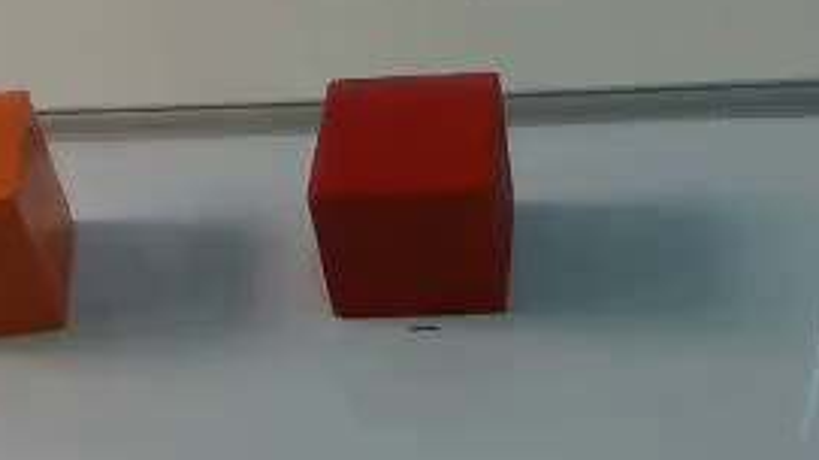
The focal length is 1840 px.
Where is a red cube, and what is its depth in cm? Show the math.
Pixel: (409, 195)
Endpoints: (405, 80), (416, 315)
Span in pixels = sqrt((416 - 405)^2 + (315 - 80)^2) = 235 px
Real span: about 6.6 cm
Distance from the camera = focal length * real span / span in pixels = 1840 * 6.6 / 235 = 51.7 cm
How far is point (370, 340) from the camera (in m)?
0.522
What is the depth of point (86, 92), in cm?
62.2
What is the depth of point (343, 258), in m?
0.507
